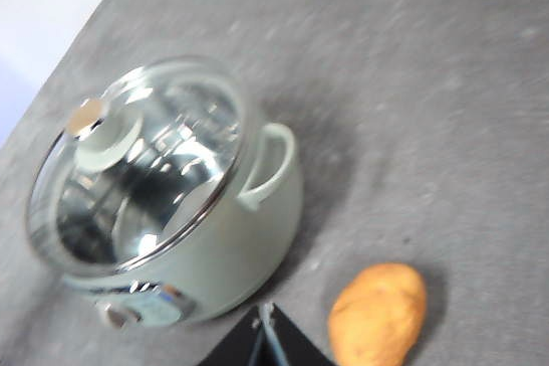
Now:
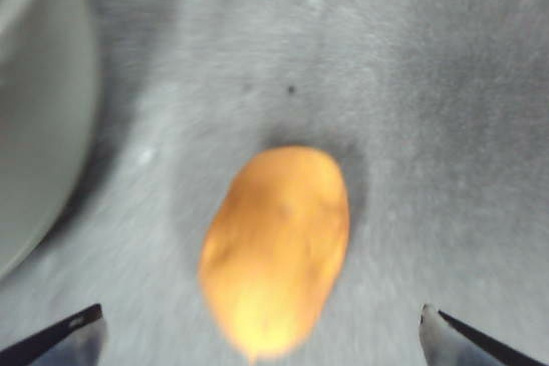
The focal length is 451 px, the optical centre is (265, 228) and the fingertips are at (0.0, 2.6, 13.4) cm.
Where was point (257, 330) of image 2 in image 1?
[354, 355]
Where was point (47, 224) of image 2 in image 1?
[251, 291]
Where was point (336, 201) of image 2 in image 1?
[413, 292]
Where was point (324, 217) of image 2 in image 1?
[403, 298]
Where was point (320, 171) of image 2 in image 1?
[405, 274]
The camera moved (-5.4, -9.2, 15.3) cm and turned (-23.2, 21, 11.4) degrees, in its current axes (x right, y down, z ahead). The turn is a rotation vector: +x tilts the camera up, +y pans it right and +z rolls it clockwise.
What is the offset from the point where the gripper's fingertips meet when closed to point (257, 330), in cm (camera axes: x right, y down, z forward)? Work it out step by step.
In image 1: (354, 355)
Lens distortion: small
Without the rotation = (354, 355) rotated by (23.2, -21, -11.4) degrees = (190, 165)
Disparity in y = 165 - 330 = -165 px
Pixels from centre = 165 - 228 = -63 px
Depth = (focal length * move down - pixels from centre * move ahead) / disparity = (451 * (-9.2) - (-63) * 15.3) / (-165) = (-4149.2 - (-963.9)) / (-165) = -3185.3 / (-165) = 19.3 cm
Right of the camera = (x - centre x) * depth / focal length = (257 - 265) * 19.3 / 451 = -0.3 cm
Down from the camera = (y - centre y) * depth / focal length = (330 - 228) * 19.3 / 451 = 4.4 cm
From the fingertips = (right, down, depth) - fingertips = (-0.3, 4.4, 19.3) - (0.0, 2.6, 13.4) = (-0.3, 1.8, 5.9) cm
Between the fingers? no
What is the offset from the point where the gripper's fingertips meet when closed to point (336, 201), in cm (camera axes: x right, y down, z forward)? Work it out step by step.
In image 1: (413, 292)
Lens distortion: small
Without the rotation = (413, 292) rotated by (23.2, -21, -11.4) degrees = (235, 93)
Disparity in y = 93 - 201 = -108 px
Pixels from centre = 93 - 228 = -135 px
Depth = (focal length * move down - pixels from centre * move ahead) / disparity = (451 * (-9.2) - (-135) * 15.3) / (-108) = (-4149.2 - (-2065.5)) / (-108) = -2083.7 / (-108) = 19.3 cm
Right of the camera = (x - centre x) * depth / focal length = (336 - 265) * 19.3 / 451 = 3.0 cm
Down from the camera = (y - centre y) * depth / focal length = (201 - 228) * 19.3 / 451 = -1.2 cm
From the fingertips = (right, down, depth) - fingertips = (3.0, -1.2, 19.3) - (0.0, 2.6, 13.4) = (3.0, -3.8, 5.9) cm
Between the fingers? no
